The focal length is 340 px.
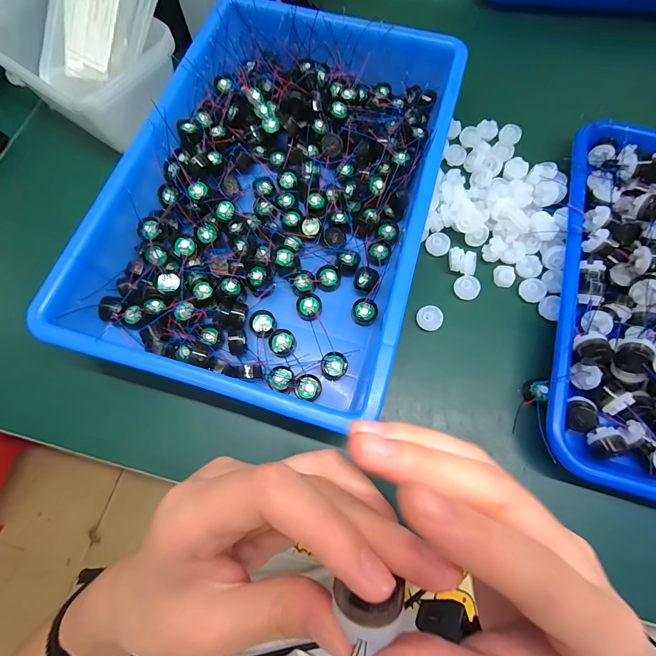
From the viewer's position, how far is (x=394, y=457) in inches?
4.10

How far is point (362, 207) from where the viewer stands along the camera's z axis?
0.321 m

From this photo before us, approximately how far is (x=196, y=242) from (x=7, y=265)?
25.1cm

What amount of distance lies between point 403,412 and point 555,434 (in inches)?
4.12

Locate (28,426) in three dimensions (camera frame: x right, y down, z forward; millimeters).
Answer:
(-399, 131, 459)

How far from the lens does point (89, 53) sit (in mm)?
323

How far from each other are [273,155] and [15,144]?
27.9 cm

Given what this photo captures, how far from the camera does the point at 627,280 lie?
287mm

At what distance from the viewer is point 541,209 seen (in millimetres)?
315

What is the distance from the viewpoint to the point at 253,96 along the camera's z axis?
31.2 centimetres

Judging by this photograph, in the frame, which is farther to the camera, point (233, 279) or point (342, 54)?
point (342, 54)

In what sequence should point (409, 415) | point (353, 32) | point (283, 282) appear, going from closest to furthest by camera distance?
point (409, 415)
point (283, 282)
point (353, 32)

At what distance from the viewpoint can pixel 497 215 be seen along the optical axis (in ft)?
1.004

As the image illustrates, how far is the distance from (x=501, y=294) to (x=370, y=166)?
166mm

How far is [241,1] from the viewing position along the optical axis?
0.335 m

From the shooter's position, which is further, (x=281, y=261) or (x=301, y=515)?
(x=281, y=261)

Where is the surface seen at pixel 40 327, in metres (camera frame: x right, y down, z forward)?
(-0.193, -0.001, 0.232)

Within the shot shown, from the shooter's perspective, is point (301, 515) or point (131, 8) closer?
point (301, 515)

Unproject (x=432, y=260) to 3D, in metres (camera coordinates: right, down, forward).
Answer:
(0.096, -0.062, 0.316)

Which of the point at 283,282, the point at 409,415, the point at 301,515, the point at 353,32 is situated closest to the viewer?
the point at 301,515

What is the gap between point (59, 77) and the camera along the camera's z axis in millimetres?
345

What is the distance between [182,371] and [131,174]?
0.540 feet

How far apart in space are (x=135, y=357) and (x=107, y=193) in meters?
0.129
